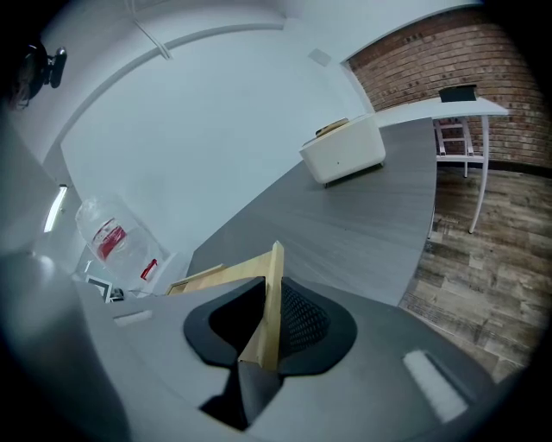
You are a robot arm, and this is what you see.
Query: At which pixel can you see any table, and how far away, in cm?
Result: (362, 232), 17.7 cm
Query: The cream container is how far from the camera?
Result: 26.9 cm
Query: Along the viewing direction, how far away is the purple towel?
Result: Not in the image
